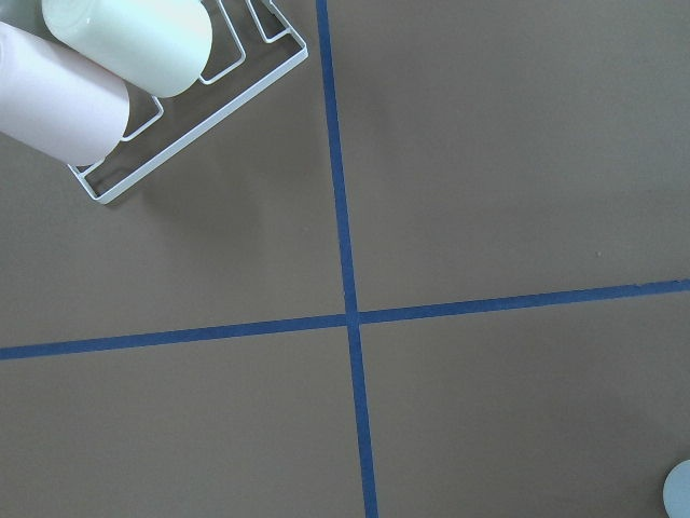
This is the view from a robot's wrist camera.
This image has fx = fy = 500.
1. Guess how far the spot at pixel [509, 438] is from the lens.
(A) 391 mm
(B) 725 mm
(C) 1343 mm
(A)
2. What's the camera depth reading for the spot at pixel [313, 194]?
(A) 185 mm
(B) 653 mm
(C) 429 mm
(D) 282 mm
(C)
3. Checking: how far is the spot at pixel [403, 474] from my camera right now?
(A) 197 mm
(B) 277 mm
(C) 390 mm
(C)
